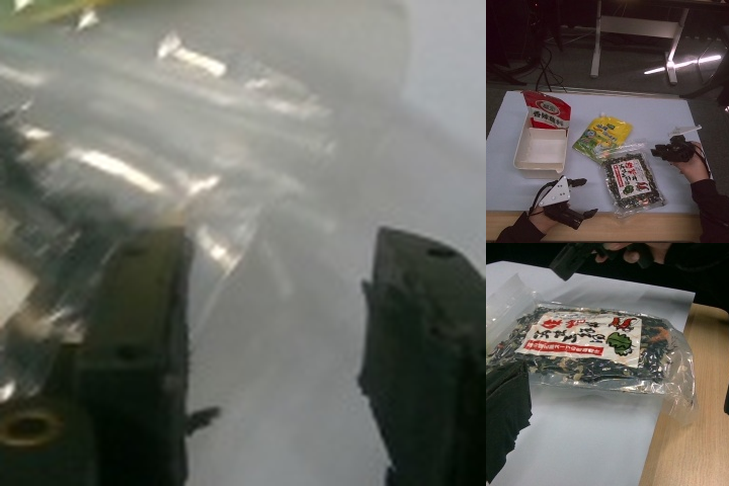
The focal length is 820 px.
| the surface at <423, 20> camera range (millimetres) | 206 |
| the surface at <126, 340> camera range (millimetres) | 80 |
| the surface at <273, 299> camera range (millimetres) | 175 |
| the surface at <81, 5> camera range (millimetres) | 206 |
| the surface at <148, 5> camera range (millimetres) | 216 |
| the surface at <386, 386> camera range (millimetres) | 95 |
